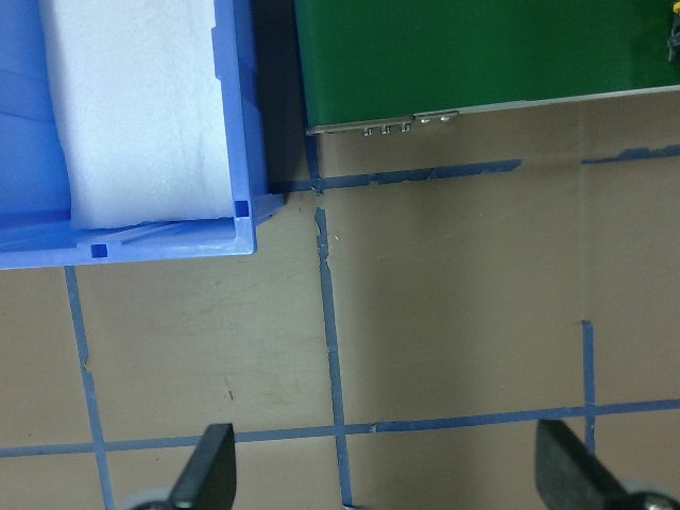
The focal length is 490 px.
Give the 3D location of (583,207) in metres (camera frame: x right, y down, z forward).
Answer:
(0.217, -0.044, 0.444)

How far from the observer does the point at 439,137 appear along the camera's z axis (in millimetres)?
437

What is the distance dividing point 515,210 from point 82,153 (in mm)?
380

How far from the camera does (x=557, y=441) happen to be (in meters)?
0.13

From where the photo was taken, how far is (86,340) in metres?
0.47

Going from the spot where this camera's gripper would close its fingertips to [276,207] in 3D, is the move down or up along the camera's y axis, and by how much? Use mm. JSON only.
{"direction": "up", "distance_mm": 100}

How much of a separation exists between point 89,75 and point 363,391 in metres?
0.37

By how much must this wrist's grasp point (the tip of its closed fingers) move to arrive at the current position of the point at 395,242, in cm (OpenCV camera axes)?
(3.6, -7.0, 29.2)

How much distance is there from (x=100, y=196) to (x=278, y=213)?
5.96 inches

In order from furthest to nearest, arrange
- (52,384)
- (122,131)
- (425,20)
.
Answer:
(52,384), (122,131), (425,20)

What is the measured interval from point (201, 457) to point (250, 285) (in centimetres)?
34.1

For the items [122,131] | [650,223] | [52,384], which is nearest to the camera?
[122,131]

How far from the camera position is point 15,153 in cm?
37.0

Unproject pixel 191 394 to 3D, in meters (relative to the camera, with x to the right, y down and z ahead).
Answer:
(-0.147, 0.134, 0.479)

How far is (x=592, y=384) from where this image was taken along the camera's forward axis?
1.536ft

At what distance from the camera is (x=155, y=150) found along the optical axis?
0.41 meters

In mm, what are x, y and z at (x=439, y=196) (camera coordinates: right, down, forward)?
(87, -55, 445)

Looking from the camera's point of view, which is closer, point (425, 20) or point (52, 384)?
point (425, 20)

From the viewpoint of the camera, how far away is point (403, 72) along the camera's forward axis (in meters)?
0.36

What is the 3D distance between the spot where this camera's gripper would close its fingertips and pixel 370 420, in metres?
0.33

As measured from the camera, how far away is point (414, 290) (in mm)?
458

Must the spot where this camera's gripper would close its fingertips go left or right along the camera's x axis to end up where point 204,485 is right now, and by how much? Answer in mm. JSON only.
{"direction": "left", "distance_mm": 45}

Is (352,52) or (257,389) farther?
(257,389)

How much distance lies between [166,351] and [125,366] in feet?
0.14

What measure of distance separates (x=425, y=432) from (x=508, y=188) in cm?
24.5

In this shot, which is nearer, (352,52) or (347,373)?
(352,52)

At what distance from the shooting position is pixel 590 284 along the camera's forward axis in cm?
45.4
